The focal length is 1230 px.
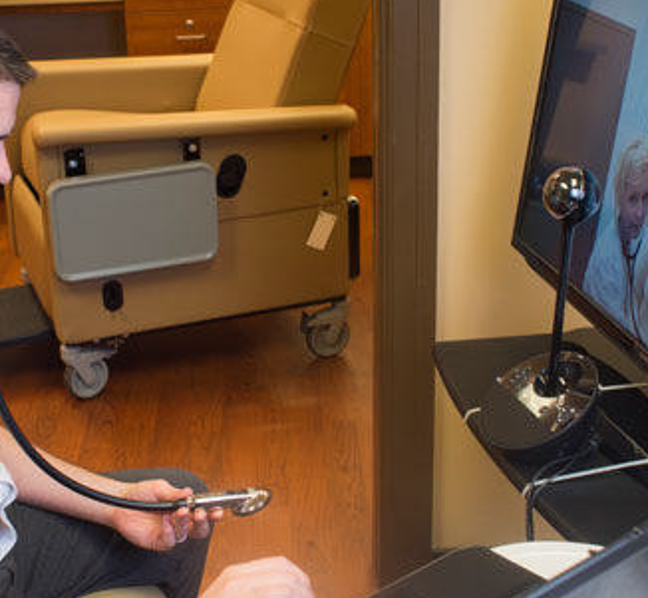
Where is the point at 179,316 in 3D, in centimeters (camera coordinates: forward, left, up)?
(292, 34, -4)

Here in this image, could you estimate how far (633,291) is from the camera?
1373 mm

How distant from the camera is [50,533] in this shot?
55.7 inches

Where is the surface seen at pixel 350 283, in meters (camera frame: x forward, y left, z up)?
(3.23, -0.07, 0.04)

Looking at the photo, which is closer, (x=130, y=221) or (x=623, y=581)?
(x=623, y=581)

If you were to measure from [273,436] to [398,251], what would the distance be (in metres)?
0.98

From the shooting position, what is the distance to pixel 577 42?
151 centimetres

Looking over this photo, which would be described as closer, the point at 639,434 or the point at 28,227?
the point at 639,434

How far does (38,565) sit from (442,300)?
0.79m

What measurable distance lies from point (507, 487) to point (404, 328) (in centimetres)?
35

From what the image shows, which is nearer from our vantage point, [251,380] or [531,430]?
[531,430]

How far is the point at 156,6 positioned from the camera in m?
4.25

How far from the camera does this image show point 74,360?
284 cm

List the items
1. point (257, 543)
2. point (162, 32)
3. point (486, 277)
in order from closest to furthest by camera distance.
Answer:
1. point (486, 277)
2. point (257, 543)
3. point (162, 32)

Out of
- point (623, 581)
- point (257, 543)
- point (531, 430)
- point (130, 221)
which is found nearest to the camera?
point (623, 581)

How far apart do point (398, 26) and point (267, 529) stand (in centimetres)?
104

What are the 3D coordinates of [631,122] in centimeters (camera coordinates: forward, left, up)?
(138, -33, 19)

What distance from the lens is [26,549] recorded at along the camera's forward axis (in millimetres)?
1391

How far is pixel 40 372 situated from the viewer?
9.98ft

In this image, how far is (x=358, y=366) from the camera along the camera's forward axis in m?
3.08

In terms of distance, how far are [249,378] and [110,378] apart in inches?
13.7

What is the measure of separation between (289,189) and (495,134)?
1172 millimetres

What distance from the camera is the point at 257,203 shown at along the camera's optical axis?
115 inches
